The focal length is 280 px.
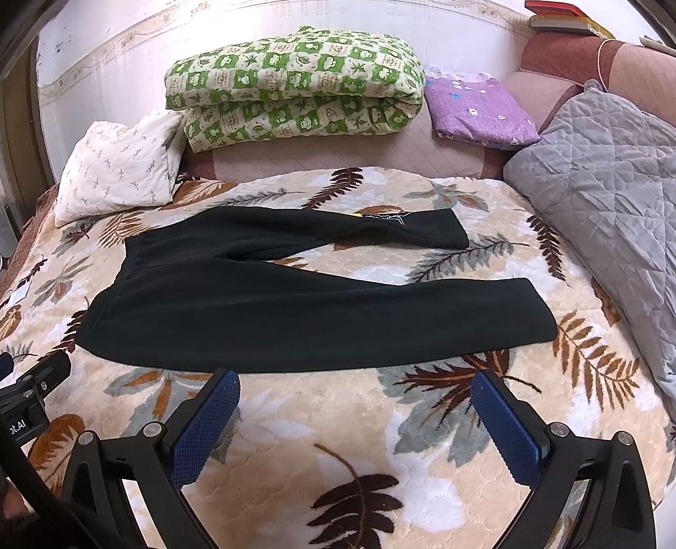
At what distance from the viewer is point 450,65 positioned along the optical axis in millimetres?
641

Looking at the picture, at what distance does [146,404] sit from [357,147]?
1.870ft

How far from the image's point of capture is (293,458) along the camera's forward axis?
0.551 feet

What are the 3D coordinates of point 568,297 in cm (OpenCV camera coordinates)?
(31.0, 2.7, 28.0)

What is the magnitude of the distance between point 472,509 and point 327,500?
103 mm

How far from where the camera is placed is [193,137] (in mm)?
477

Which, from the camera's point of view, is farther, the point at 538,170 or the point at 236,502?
the point at 538,170

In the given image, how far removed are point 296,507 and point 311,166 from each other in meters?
0.584

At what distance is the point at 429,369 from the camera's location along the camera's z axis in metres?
0.226

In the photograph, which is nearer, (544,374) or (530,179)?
(544,374)

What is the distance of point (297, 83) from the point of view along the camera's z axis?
387mm

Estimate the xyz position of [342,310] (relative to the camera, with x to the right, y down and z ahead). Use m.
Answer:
(0.004, 0.035, 0.272)

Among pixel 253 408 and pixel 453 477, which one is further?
pixel 253 408

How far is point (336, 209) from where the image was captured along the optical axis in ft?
1.463

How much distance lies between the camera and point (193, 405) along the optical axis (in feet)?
0.260

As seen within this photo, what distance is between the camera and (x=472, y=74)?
2.022ft

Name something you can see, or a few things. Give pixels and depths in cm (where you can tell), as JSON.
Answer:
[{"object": "grey quilted cushion", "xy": [619, 195]}, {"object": "leaf-patterned blanket", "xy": [346, 422], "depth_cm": 19.2}, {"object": "purple folded cloth", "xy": [477, 105], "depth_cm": 50.5}]

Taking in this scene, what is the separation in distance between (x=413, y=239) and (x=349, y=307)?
0.495 ft
